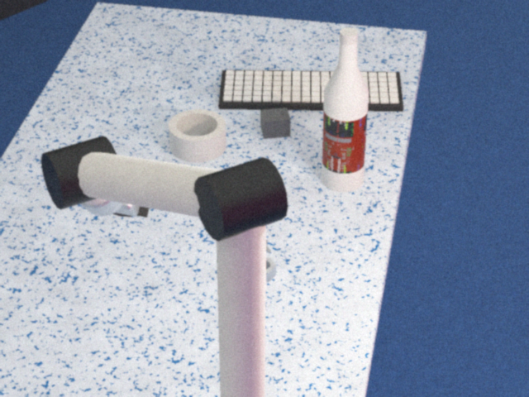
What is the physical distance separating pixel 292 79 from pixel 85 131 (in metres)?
0.427

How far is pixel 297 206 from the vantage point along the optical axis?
86.90 inches

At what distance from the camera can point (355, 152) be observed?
2195 mm

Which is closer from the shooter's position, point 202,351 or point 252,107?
point 202,351

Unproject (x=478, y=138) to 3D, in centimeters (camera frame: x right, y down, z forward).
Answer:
(65.8, -18.5, 389.9)

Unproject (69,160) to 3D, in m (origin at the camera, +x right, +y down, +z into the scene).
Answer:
(-0.224, -0.043, 1.460)

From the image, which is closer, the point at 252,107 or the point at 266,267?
the point at 266,267

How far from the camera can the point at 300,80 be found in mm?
2512

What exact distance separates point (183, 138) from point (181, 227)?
0.671 ft

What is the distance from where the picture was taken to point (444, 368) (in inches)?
121.84

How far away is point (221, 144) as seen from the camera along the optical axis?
2.320 metres

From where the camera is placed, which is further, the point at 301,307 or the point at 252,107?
the point at 252,107

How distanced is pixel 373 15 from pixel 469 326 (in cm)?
164.7

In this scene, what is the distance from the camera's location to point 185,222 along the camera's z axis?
2170mm

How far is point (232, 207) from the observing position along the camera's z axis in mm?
1282

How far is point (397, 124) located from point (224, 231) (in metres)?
1.177

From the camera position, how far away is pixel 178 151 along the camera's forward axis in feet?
7.597
